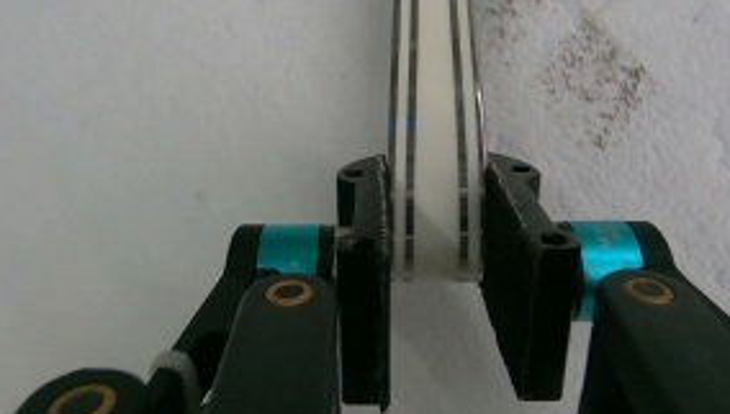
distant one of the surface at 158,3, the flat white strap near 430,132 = The surface at 158,3
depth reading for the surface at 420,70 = 0.098 m
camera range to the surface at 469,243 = 0.088 m
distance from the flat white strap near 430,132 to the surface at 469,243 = 0.019 m
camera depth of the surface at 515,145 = 0.123 m
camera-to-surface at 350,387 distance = 0.079 m
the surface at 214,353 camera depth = 0.071 m
